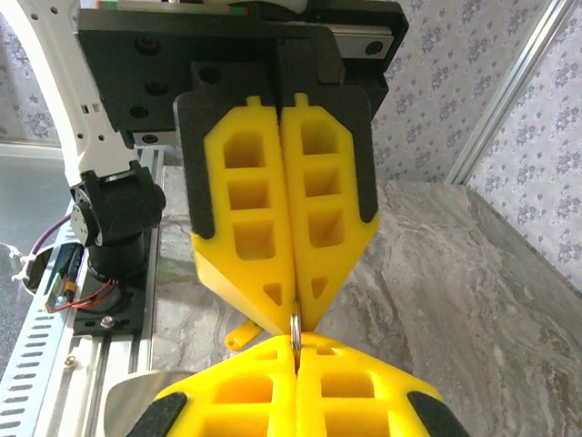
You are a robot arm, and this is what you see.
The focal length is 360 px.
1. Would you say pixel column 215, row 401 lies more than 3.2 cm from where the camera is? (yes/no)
yes
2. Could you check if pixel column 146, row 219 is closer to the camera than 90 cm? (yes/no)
yes
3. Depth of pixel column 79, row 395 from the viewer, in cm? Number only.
33.6
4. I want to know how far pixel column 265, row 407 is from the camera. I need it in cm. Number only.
6.0
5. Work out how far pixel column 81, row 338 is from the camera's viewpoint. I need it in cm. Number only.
37.9
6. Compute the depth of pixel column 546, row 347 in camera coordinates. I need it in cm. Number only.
51.4
